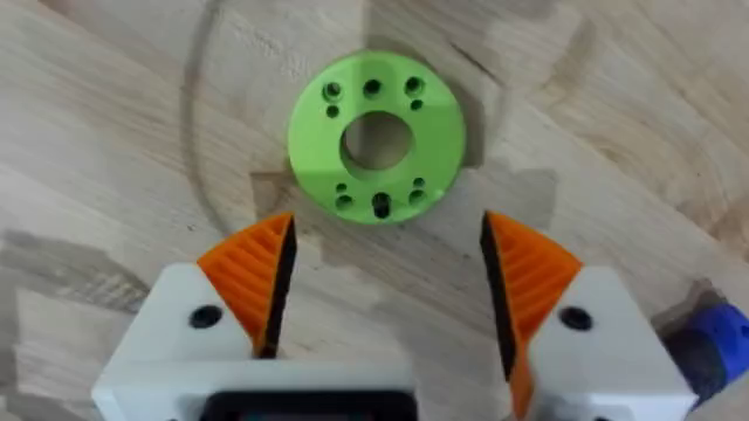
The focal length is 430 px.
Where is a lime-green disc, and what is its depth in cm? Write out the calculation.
Location: (376, 81)
Opposite edges: (298, 99), (454, 177)
Size in the image = √((454 - 298)² + (177 - 99)²) = 174 px
True size ≈ 8.6 cm
Depth = focal length × true size / size in the image = 430 × 8.6 / 174 = 21.3 cm
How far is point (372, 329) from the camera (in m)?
0.287
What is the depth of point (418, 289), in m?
0.274
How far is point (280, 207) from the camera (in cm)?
24.5
